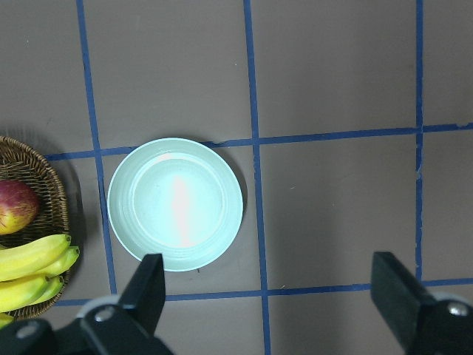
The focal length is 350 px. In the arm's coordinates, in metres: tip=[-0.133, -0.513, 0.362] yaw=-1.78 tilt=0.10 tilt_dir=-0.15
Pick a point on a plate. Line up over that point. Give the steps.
Plate: at (174, 201)
Where the gripper would land: (257, 176)
Offset right in the picture ≈ -0.124 m
Offset up in the picture ≈ -0.037 m
Picture right, in the arm's axes = (cos(yaw), sin(yaw)) = (cos(-1.78), sin(-1.78)) = (-0.208, -0.978)
Picture up, in the arm's axes = (-sin(yaw), cos(yaw)) = (0.978, -0.208)
Move = offset right × picture right + offset up × picture up = -0.124 × (-0.208, -0.978) + (-0.037) × (0.978, -0.208) = (-0.010, 0.129) m
Target = tip + move = (-0.133, -0.513) + (-0.010, 0.129) = (-0.143, -0.384) m
Length of the move = √((-0.010)² + 0.129²) = 0.129 m
Lined up before moving (within 0.02 m)? 0.129 ≥ 0.02, so no
